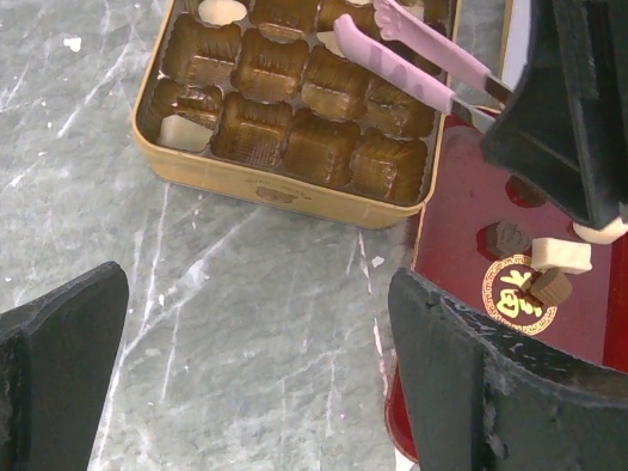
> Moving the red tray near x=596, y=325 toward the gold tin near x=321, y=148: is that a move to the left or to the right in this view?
left
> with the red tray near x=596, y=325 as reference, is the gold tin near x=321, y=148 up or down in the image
up
